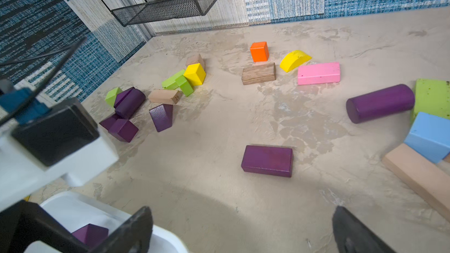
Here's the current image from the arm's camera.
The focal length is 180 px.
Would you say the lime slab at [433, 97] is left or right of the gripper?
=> Right.
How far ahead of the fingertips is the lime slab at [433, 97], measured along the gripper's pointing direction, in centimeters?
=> Estimated 12.9 cm.
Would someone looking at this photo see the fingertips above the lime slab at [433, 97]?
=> No.
